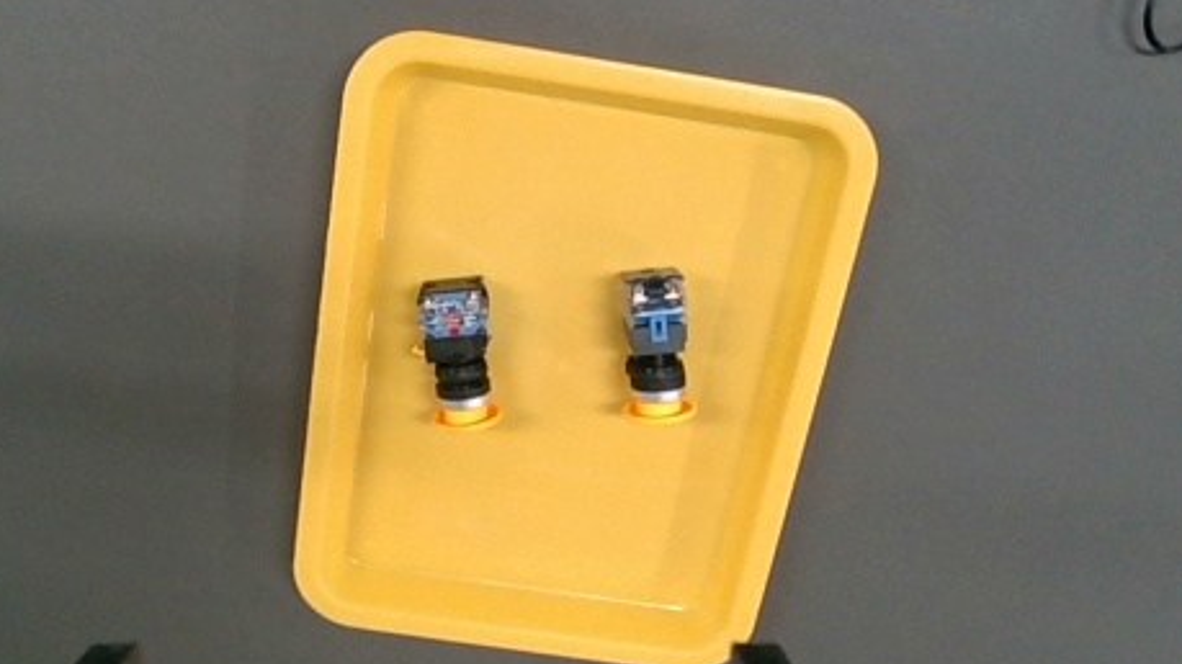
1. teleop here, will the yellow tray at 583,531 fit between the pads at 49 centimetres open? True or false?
true
